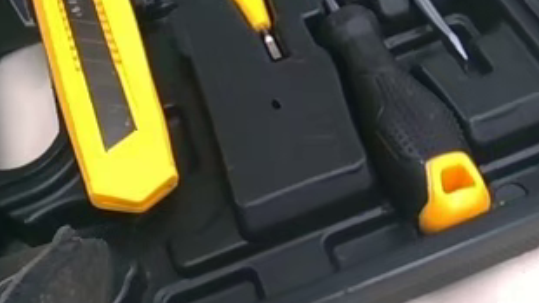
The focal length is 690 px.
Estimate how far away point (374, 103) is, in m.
0.190
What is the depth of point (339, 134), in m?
0.188
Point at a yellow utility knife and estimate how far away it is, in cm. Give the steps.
Location: (112, 108)
Opposite edges: (52, 72), (143, 48)
Size in the image = √((143 − 52)² + (72 − 48)²) = 94 px
Physical size ≈ 2.6 cm
Distance = focal length × physical size ÷ size in the image = 690 × 2.6 ÷ 94 = 19.1 cm
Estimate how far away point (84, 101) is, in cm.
18.6
